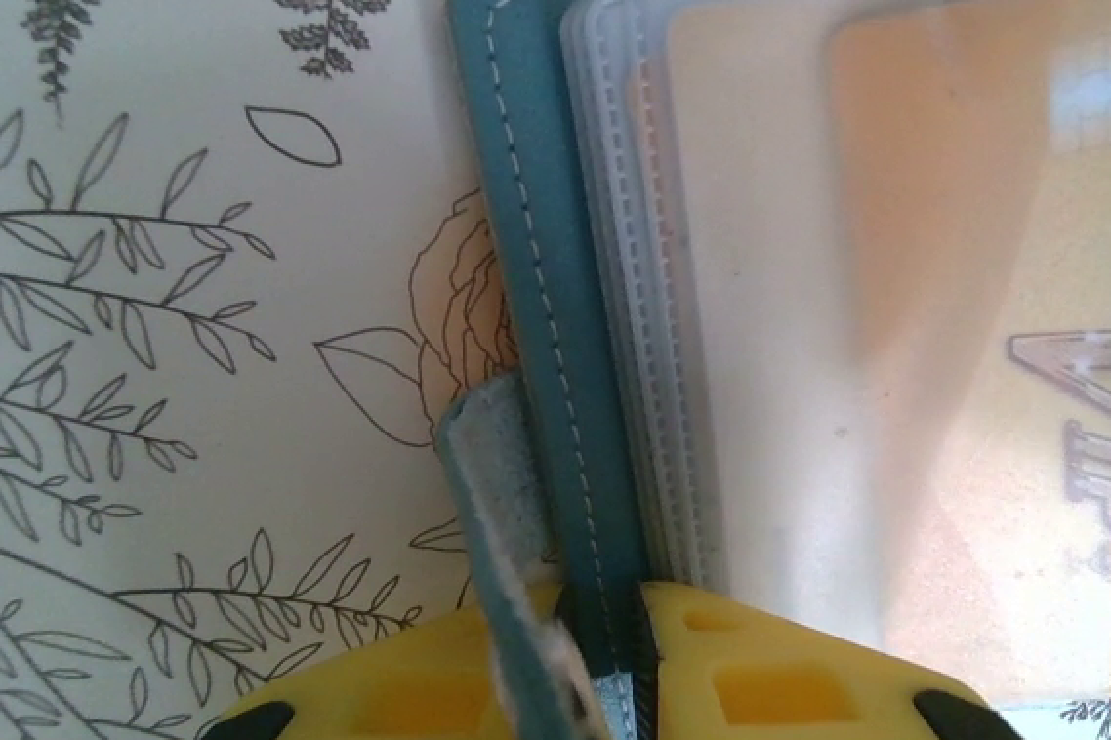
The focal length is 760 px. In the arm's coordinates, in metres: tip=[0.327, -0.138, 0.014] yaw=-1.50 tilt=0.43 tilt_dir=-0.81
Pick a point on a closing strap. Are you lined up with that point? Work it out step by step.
Closing strap: at (489, 532)
Going straight down, the gripper lands at: (603, 615)
Gap right in the image: about -0.015 m
Gap up in the image: about 0.016 m
Image right, in the arm's axes = (cos(yaw), sin(yaw)) = (cos(-1.50), sin(-1.50)) = (0.071, -0.997)
Image up, in the arm's axes = (-sin(yaw), cos(yaw)) = (0.997, 0.071)
Move = gap right * image right + gap up * image up = -0.015 * (0.071, -0.997) + 0.016 * (0.997, 0.071) = (0.015, 0.016) m
Goal = tip + move = (0.327, -0.138) + (0.015, 0.016) = (0.342, -0.122) m
Length of the move = sqrt(0.015^2 + 0.016^2) = 0.022 m
Lined up (within 0.02 m)? 0.022 >= 0.02, so no
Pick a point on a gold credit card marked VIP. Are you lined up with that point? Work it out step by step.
Gold credit card marked VIP: at (992, 356)
Going straight down, the gripper lands at: (603, 615)
Gap right in the image: about 0.040 m
Gap up in the image: about 0.032 m
Image right, in the arm's axes = (cos(yaw), sin(yaw)) = (cos(-1.50), sin(-1.50)) = (0.071, -0.997)
Image up, in the arm's axes = (-sin(yaw), cos(yaw)) = (0.997, 0.071)
Move = gap right * image right + gap up * image up = 0.040 * (0.071, -0.997) + 0.032 * (0.997, 0.071) = (0.035, -0.038) m
Goal = tip + move = (0.327, -0.138) + (0.035, -0.038) = (0.362, -0.176) m
Length of the move = sqrt(0.035^2 + (-0.038)^2) = 0.052 m
Lined up (within 0.02 m)? 0.052 >= 0.02, so no
